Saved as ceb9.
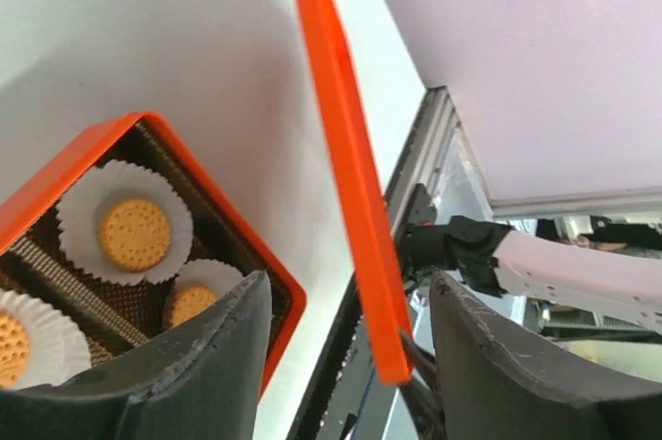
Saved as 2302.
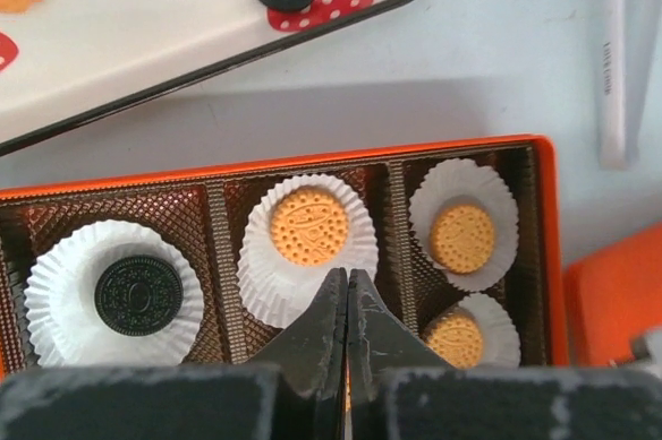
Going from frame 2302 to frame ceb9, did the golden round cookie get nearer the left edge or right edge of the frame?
left edge

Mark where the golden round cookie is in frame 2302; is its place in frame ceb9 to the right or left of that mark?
left

